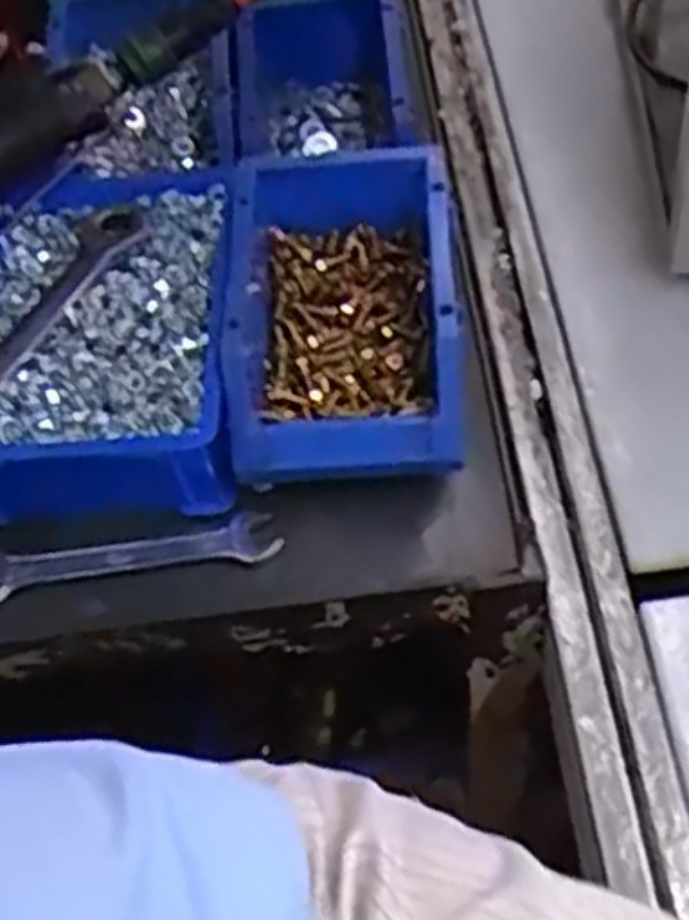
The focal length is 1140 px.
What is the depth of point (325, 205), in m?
0.566
